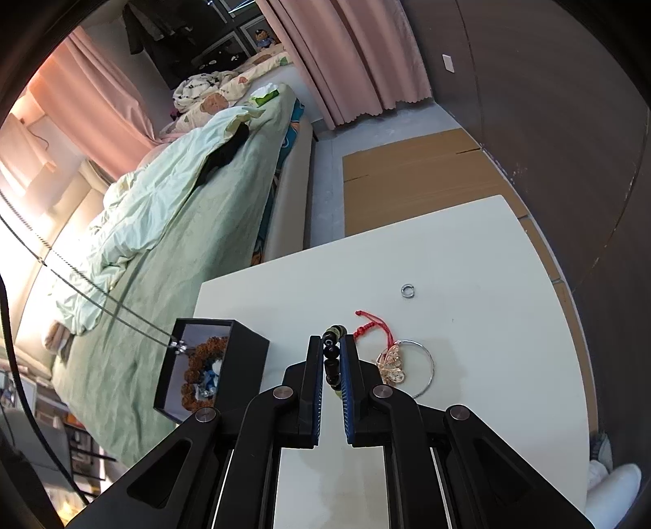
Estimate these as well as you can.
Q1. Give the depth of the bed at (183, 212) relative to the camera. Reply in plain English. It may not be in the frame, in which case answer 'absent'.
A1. The distance between the lens and the bed at (183, 212) is 0.605m.

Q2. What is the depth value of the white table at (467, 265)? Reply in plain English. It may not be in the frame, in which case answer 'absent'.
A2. The distance from the camera to the white table at (467, 265) comes out to 0.206m.

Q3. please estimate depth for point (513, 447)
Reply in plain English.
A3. From the lens, point (513, 447) is about 0.105m away.

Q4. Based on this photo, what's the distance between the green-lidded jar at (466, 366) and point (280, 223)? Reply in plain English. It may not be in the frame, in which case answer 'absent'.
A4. absent

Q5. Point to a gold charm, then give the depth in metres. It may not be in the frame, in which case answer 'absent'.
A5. (391, 366), 0.189m

